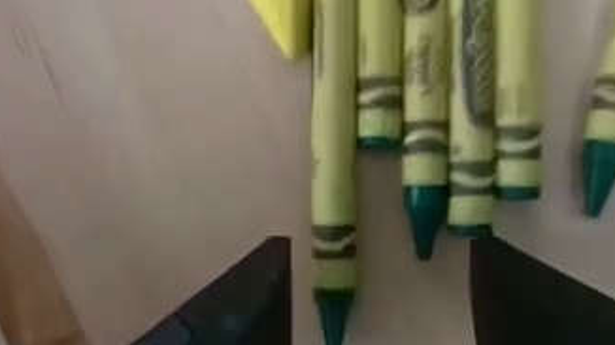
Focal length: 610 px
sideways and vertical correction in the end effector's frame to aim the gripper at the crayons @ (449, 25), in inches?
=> It's 0.5 in right and 1.6 in up in the gripper's frame.
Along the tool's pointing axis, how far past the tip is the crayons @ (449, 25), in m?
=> About 0.022 m, forward only.
